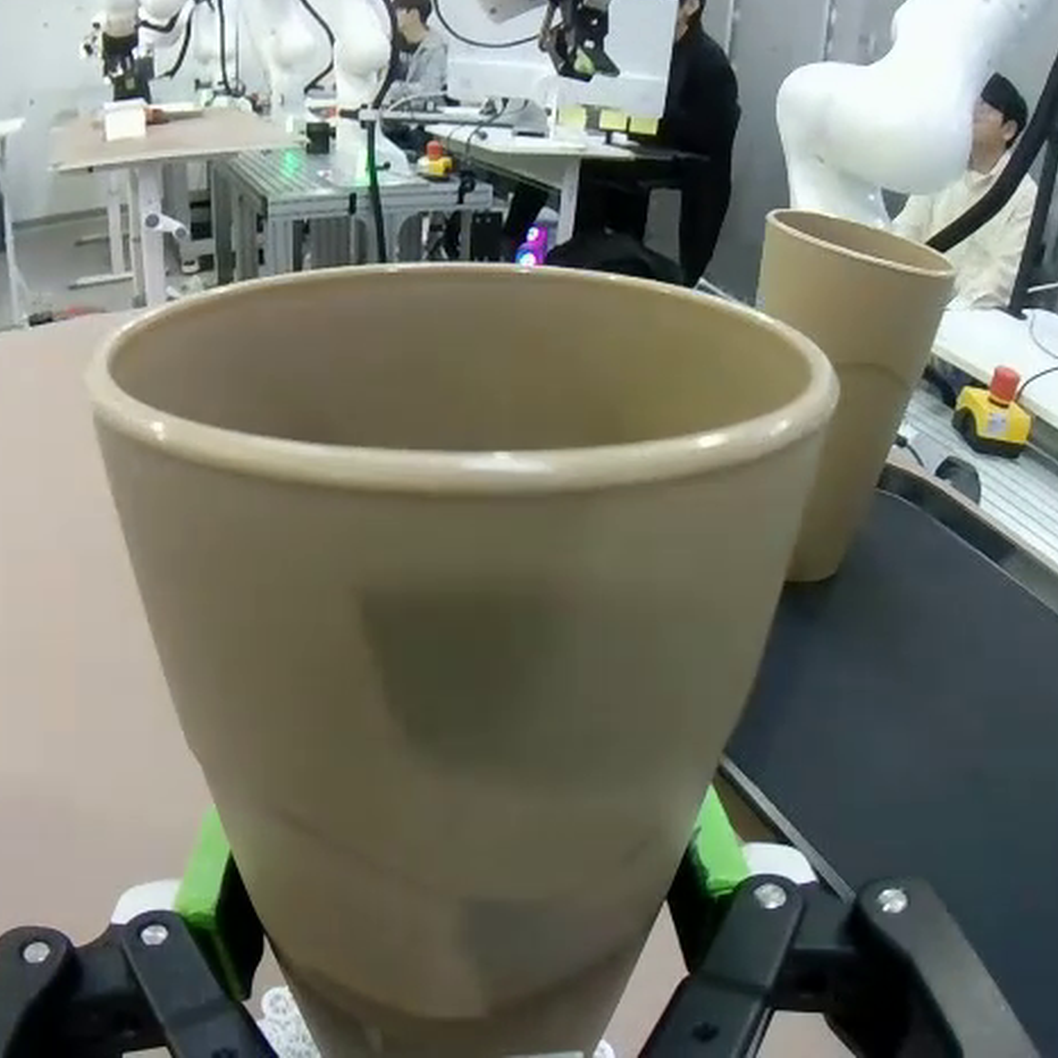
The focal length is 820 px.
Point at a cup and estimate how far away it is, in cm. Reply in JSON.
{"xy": [462, 518], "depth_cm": 5.2}
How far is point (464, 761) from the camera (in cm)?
6.2
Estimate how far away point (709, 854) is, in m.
0.103
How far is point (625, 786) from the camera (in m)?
0.069
